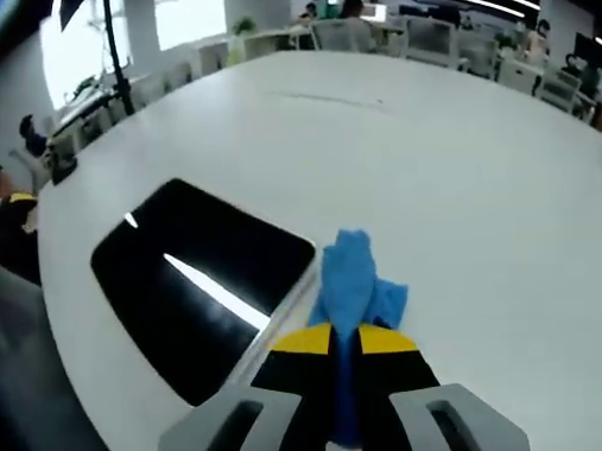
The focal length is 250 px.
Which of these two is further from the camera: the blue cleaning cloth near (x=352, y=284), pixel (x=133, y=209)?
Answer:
Pixel (x=133, y=209).
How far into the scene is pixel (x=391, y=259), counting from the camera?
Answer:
Close to 19.2 cm.
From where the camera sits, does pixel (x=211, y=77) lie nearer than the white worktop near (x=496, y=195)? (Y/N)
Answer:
N
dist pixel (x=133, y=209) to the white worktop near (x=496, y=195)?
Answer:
The distance is about 45.1 cm.
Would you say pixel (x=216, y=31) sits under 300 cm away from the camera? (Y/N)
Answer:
N
